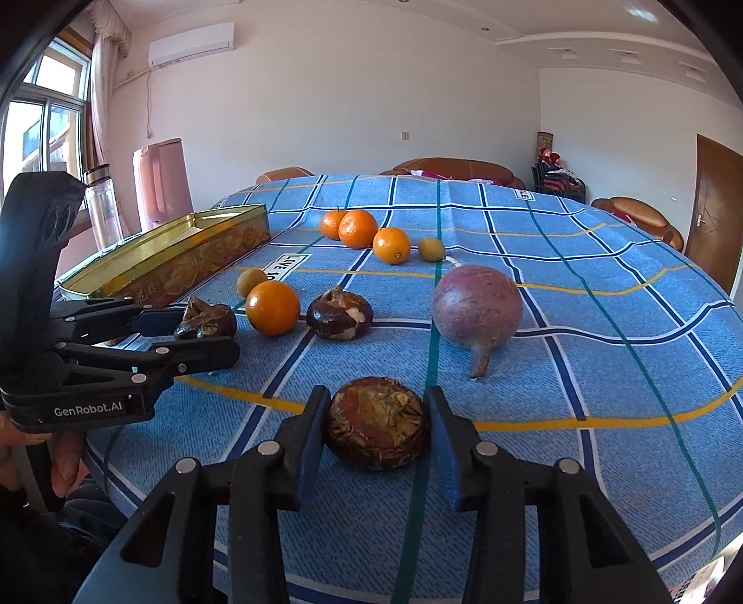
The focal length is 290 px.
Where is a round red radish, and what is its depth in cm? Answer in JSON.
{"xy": [478, 307], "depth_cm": 13.4}
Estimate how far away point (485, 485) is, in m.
0.06
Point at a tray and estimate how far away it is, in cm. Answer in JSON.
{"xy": [163, 263], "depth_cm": 21.6}
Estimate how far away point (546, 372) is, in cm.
13.9
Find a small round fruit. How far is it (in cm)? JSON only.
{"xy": [272, 305], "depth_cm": 16.5}
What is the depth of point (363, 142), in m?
2.44
